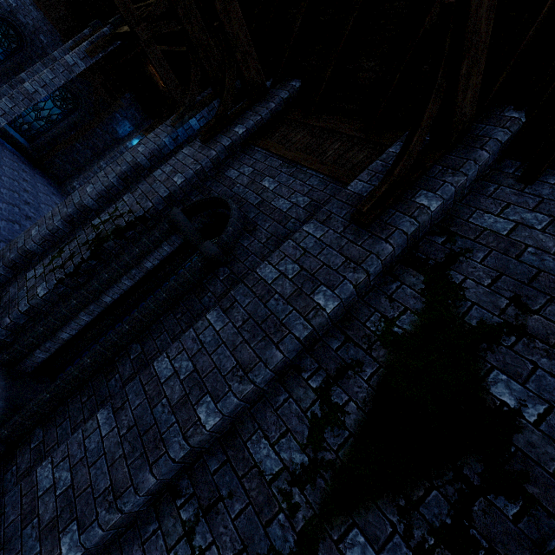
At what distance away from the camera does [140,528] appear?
7.98 ft

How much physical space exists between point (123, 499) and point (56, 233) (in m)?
5.88

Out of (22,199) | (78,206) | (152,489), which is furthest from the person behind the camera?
(22,199)

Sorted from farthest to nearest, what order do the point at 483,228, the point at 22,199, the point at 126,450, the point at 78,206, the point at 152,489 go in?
1. the point at 22,199
2. the point at 78,206
3. the point at 483,228
4. the point at 126,450
5. the point at 152,489

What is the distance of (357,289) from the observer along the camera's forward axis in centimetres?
273

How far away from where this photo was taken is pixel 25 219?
32.2 ft

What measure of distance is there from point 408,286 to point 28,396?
5298 mm

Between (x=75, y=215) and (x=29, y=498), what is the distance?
17.5 feet

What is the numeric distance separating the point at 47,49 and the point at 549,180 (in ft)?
69.6

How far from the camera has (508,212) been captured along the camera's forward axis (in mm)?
2771

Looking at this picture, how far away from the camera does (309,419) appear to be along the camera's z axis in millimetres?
2418

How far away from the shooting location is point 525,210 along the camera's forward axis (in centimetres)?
272

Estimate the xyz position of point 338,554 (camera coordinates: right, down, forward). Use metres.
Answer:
(0.42, 1.90, 1.90)

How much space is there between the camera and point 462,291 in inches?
99.5

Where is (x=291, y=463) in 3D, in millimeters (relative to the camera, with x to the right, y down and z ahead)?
(118, 1533, 2287)

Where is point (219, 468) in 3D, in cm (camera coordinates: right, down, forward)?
(-51, 170, 246)

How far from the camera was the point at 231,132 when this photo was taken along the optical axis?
528 centimetres

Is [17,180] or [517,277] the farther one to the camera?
[17,180]

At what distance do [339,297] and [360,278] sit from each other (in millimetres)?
273

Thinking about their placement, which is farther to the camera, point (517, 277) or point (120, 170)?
point (120, 170)

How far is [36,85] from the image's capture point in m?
9.36

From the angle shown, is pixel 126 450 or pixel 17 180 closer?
pixel 126 450

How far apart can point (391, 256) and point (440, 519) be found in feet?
6.72
